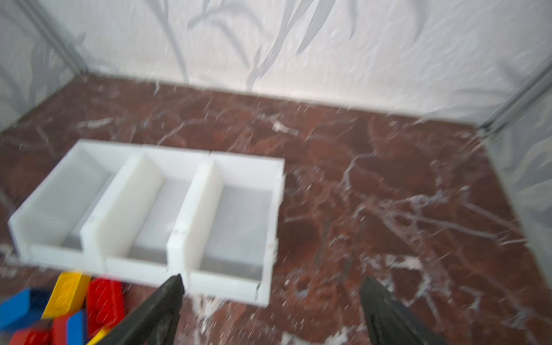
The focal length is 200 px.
How far is the fingertip position from the white plastic end bin near <49, 220> in cm? Answer: about 39.4 cm
